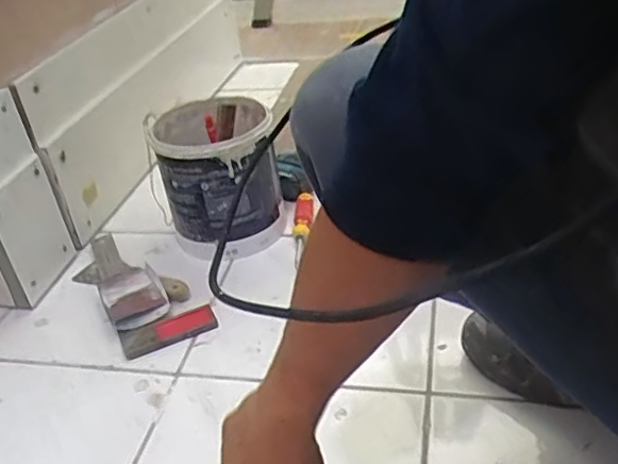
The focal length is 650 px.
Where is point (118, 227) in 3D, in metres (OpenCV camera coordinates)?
(-0.303, -0.008, 1.038)

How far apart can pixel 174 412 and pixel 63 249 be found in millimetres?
367

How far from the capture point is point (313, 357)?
1.480ft

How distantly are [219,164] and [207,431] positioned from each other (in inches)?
14.64

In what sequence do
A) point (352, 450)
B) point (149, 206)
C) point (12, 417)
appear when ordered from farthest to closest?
1. point (149, 206)
2. point (12, 417)
3. point (352, 450)

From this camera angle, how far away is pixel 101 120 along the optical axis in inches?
31.99

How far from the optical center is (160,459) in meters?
0.691

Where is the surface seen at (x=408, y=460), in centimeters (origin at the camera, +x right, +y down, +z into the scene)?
(10.2, 23.3, 66.9)

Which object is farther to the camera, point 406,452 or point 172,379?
point 172,379

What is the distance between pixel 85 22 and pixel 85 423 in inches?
18.10

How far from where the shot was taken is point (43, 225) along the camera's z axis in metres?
0.921

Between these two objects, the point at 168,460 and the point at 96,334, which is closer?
the point at 168,460

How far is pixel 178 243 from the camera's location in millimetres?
1001

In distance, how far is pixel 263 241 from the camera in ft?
3.261

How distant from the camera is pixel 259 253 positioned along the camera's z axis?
0.991 m

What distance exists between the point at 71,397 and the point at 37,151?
29.7cm

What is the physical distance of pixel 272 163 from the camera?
993 mm

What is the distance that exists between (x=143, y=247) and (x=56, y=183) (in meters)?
0.196

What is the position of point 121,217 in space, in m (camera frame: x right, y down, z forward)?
(-0.296, -0.023, 1.032)

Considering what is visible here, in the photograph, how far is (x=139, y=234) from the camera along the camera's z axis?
103.7cm

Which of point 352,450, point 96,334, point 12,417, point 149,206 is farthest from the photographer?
point 149,206

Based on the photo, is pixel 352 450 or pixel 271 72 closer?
pixel 352 450

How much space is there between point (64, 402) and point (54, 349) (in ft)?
0.292
